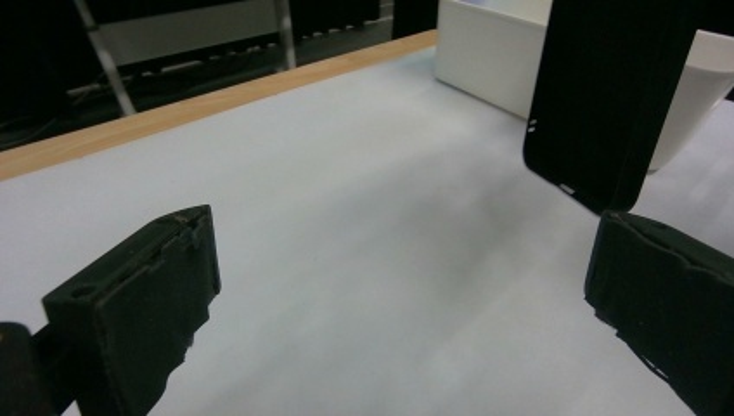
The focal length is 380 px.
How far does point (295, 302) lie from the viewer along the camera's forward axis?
0.741 ft

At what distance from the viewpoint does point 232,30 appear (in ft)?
5.33

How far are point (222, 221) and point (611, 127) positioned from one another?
24.6cm

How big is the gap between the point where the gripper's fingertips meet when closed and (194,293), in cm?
5.9

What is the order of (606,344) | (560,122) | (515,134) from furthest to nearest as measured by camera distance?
(515,134)
(606,344)
(560,122)

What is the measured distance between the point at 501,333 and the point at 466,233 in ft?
0.26

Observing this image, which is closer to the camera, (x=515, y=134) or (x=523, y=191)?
(x=523, y=191)

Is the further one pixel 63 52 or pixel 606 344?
pixel 63 52

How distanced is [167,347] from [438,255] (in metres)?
0.20

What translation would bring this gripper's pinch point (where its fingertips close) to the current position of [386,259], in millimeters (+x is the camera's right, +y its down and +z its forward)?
(3, 32, 141)

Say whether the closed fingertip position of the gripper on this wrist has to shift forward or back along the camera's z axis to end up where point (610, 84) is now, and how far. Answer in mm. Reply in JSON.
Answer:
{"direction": "forward", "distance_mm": 48}

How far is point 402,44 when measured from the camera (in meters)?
0.61

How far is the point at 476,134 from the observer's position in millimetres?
374

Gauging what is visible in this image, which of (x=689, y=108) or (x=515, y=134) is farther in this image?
(x=515, y=134)

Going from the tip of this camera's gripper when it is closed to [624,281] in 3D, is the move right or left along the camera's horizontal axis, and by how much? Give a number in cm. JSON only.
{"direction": "right", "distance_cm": 4.4}

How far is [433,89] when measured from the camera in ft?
1.47

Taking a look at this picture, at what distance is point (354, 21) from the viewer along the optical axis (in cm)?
251.8

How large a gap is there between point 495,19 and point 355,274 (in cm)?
29.1

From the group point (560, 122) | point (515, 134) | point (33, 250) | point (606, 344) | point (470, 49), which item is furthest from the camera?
point (470, 49)

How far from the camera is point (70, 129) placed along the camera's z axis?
1.53 m

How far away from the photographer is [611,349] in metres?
0.21

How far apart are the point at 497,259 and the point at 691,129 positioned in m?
0.20

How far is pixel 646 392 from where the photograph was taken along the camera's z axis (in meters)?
0.19

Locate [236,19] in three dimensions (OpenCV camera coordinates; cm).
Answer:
(-56.2, -80.9, 160.6)

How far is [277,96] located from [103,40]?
1.33 metres

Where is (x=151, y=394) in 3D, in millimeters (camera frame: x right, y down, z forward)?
(-38, 33, 65)

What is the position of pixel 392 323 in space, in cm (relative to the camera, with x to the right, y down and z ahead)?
(1.4, 6.6, 21.7)
